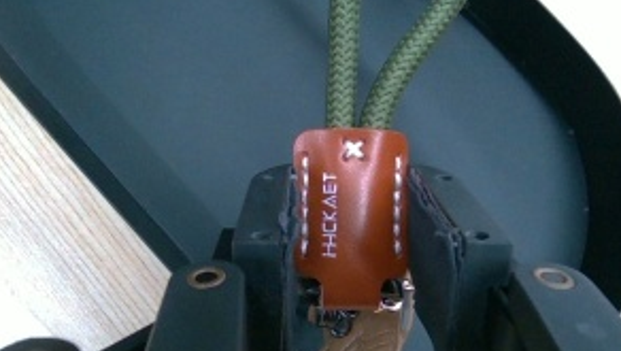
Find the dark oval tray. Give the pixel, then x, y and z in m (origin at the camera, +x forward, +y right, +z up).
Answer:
[126,39], at (0.186, -0.074, 0.055)

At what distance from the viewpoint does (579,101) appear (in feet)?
0.558

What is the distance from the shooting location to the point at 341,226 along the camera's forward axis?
0.083m

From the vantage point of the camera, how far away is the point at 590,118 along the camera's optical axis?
16.9cm

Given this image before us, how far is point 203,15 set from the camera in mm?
188

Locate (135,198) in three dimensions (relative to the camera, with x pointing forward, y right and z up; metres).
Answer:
(0.175, -0.067, -0.009)

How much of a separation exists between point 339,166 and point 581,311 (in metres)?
0.043

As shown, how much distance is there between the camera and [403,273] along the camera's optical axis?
0.283 ft

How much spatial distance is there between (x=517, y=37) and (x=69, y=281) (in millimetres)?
192

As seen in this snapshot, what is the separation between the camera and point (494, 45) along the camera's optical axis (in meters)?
0.187

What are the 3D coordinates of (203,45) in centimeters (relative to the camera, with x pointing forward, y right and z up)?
(18.6, -4.3, 5.2)

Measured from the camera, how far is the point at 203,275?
7.1 cm

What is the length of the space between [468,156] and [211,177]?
100mm

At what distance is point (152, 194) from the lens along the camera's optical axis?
0.577ft

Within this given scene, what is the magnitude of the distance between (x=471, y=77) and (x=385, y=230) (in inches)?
4.87

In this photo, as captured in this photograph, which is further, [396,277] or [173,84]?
[173,84]

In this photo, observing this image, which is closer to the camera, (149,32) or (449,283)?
(449,283)
